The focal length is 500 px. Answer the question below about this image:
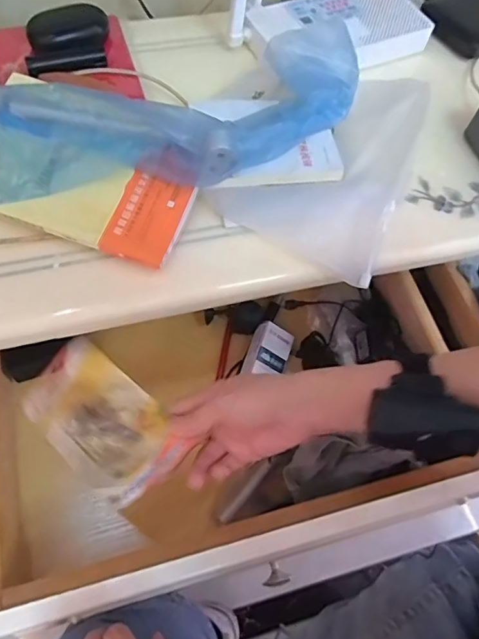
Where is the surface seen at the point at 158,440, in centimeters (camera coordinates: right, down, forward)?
(-6.7, 9.8, 40.8)

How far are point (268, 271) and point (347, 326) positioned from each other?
167 mm

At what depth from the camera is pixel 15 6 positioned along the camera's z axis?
0.606 m

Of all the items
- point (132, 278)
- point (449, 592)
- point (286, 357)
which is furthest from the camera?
point (286, 357)

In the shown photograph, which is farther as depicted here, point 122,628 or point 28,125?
point 28,125

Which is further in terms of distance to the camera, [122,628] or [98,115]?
[98,115]

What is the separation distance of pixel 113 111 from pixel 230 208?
13.6cm

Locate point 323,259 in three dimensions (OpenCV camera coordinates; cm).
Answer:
(7.6, -5.5, 45.8)

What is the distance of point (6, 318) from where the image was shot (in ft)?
1.363

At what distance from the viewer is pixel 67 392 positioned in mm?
448

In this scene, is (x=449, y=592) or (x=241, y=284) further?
(x=241, y=284)

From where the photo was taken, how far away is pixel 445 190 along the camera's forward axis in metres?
0.523

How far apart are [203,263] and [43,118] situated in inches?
7.94

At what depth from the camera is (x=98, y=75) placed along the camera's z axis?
51.9 cm

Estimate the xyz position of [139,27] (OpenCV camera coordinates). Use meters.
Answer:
(-0.121, -0.353, 0.593)

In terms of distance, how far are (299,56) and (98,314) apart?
0.999ft

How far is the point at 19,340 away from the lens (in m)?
0.419

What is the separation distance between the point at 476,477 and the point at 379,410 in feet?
0.574

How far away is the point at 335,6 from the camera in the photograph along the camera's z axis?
60.2 cm

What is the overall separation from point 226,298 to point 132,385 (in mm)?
114

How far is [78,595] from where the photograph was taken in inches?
14.23

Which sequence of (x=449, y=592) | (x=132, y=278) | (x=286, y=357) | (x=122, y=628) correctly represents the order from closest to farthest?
(x=122, y=628) → (x=449, y=592) → (x=132, y=278) → (x=286, y=357)

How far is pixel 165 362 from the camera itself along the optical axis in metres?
0.584
